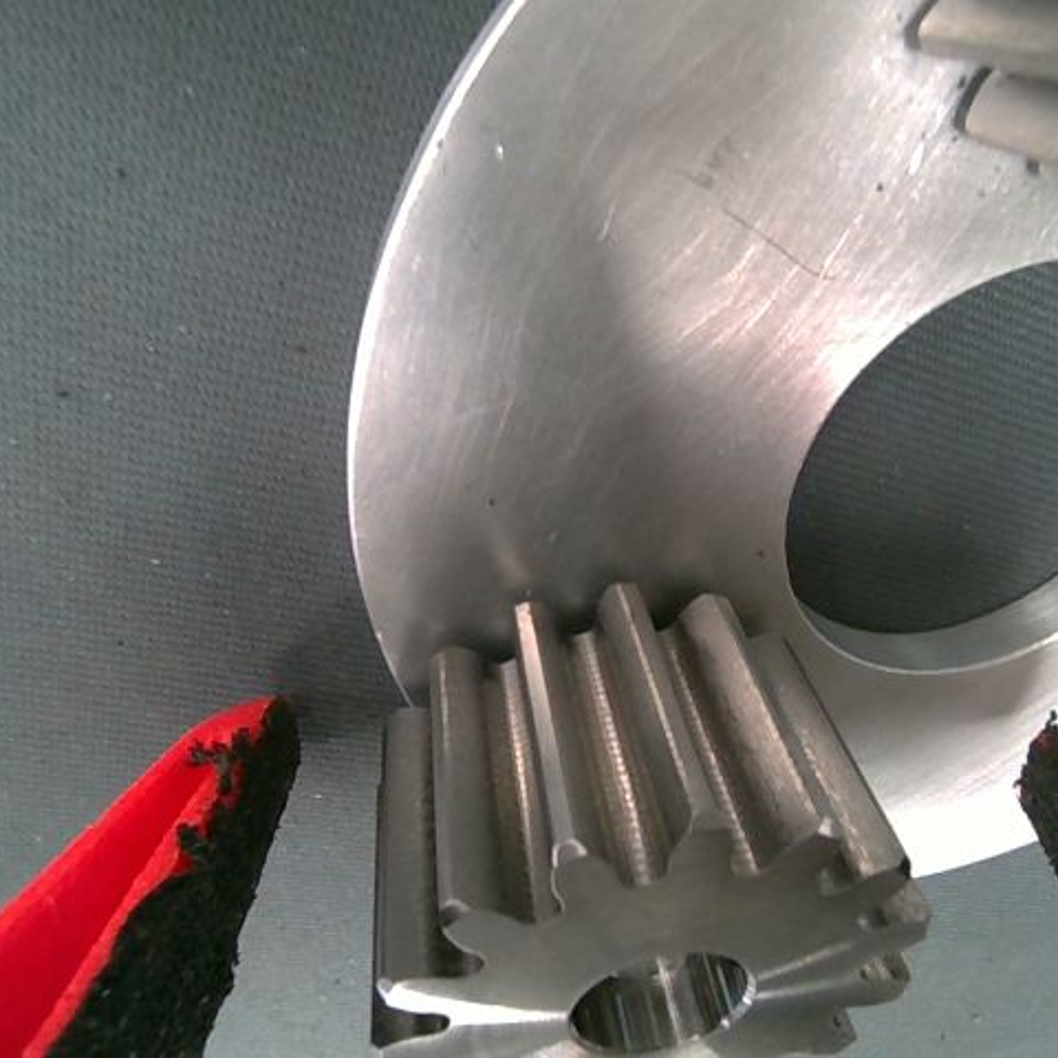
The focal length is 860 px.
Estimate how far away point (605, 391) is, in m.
0.08
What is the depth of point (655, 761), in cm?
7.5
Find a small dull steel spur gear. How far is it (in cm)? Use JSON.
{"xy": [640, 854], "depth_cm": 6.9}
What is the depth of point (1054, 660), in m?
0.11
